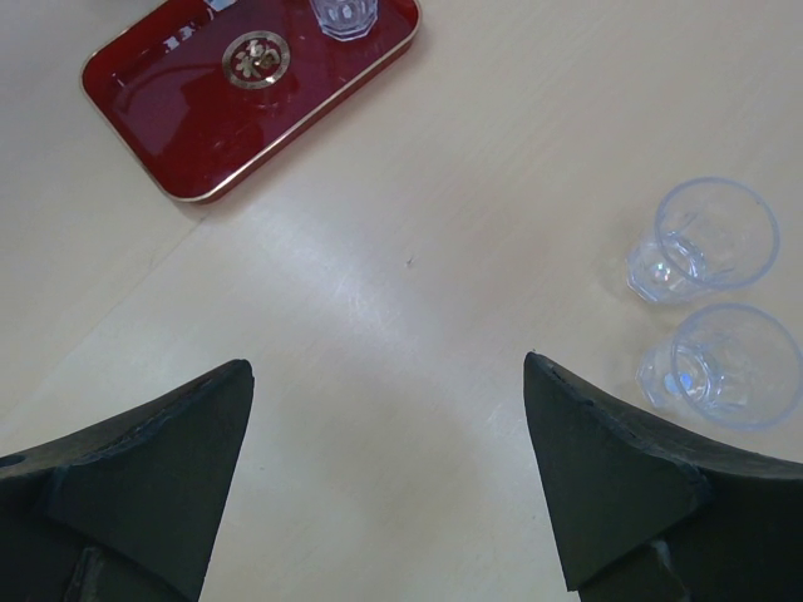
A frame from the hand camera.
How far from the tips of my gripper is the gold emblem located at (257,57) (millimeters)? Answer: 344
How far is the dark red rectangular tray located at (202,118) from the end effector fingertips (millimeters)? Answer: 322
